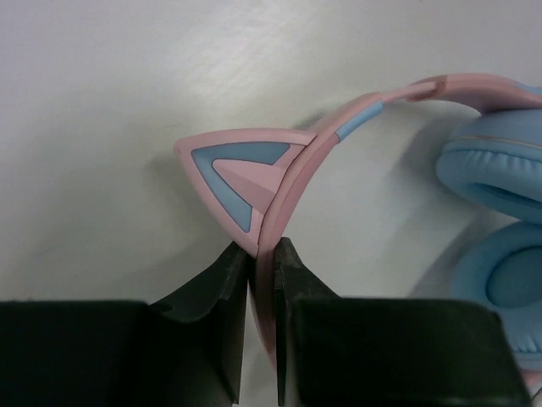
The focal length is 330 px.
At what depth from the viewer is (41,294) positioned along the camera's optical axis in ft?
0.488

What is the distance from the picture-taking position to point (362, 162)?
0.187 metres

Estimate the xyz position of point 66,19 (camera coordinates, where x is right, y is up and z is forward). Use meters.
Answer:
(-0.081, 0.072, 0.130)

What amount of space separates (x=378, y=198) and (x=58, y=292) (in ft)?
0.564

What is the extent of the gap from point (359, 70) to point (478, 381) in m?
0.170

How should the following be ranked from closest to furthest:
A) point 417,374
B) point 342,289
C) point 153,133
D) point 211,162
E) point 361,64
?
point 417,374 < point 211,162 < point 153,133 < point 361,64 < point 342,289

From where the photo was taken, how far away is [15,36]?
12.6 centimetres

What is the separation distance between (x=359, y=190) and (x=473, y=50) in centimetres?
10.7

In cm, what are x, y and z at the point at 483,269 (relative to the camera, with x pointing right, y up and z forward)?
(12.2, -3.8, 19.0)

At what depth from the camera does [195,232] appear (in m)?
0.165

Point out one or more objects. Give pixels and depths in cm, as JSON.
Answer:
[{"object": "pink cat-ear headband", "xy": [340, 136], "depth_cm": 13.4}]

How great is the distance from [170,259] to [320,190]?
0.086 metres

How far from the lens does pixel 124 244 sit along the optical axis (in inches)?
6.13

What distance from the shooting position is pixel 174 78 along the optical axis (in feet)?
0.482

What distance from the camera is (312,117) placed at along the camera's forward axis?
17.2 centimetres

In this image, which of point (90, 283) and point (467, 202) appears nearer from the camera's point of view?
point (90, 283)

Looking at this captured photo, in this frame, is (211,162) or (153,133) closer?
(211,162)

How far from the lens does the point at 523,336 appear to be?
0.156m
